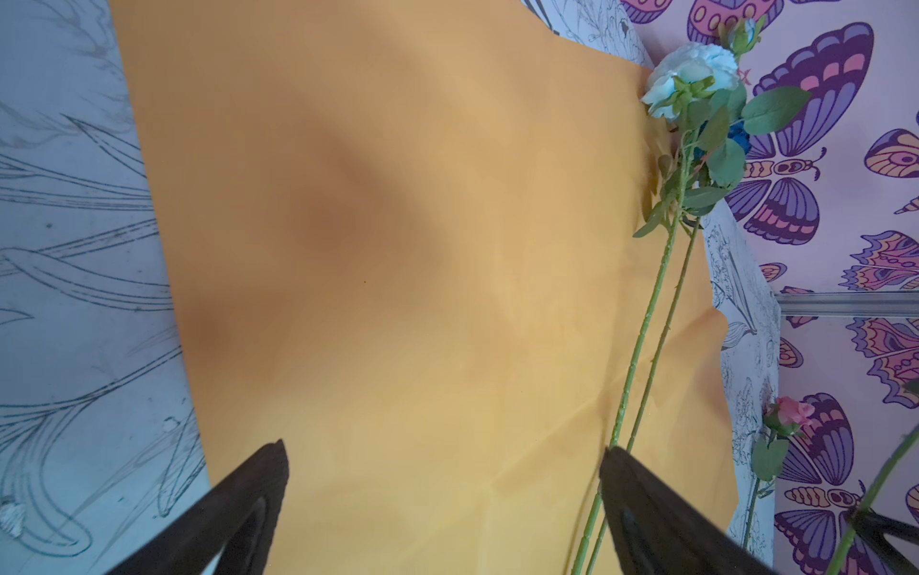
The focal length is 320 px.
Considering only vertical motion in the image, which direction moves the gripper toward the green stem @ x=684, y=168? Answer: up
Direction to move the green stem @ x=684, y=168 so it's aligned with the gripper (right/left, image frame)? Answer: left
